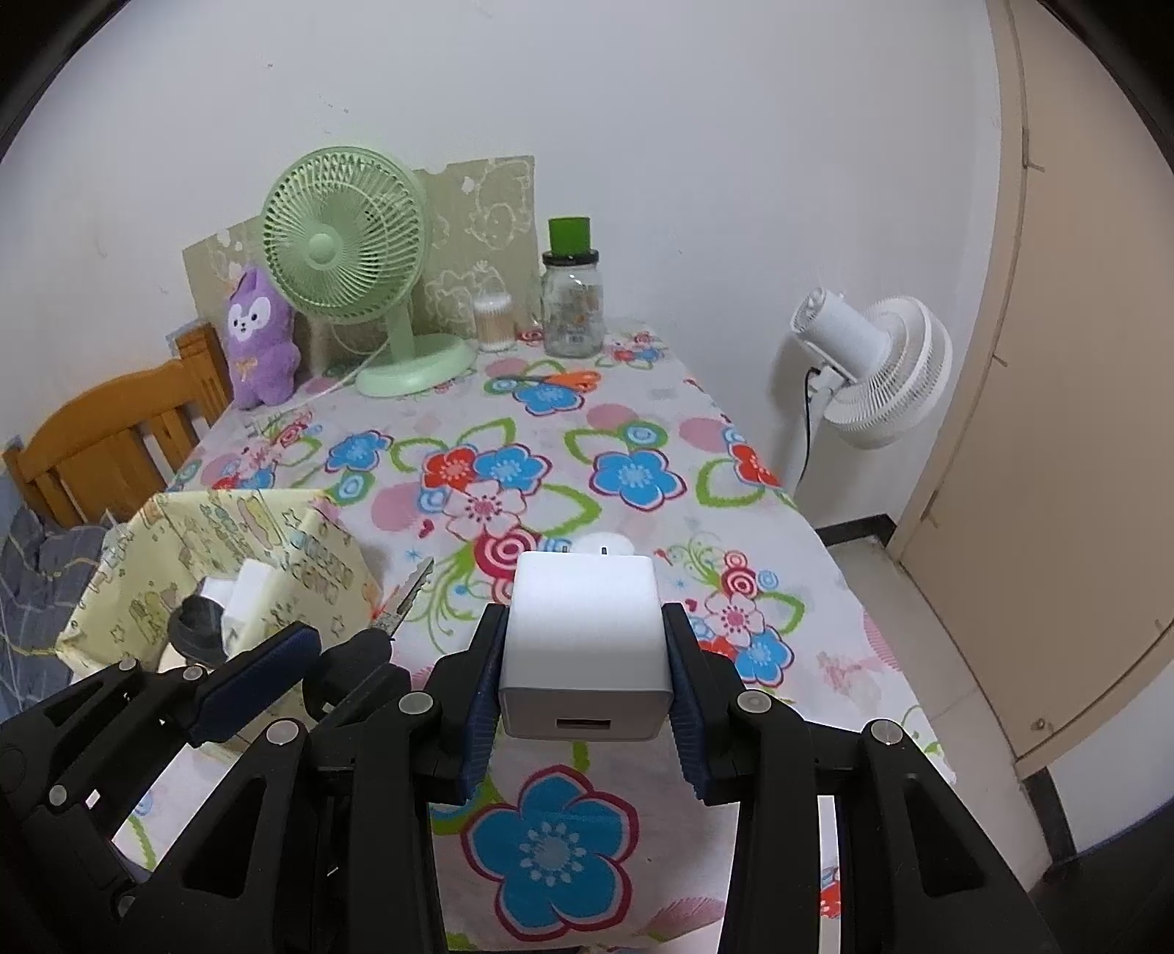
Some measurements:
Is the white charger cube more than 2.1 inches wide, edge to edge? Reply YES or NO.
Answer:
NO.
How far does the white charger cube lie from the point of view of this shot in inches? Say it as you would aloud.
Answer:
Four inches.
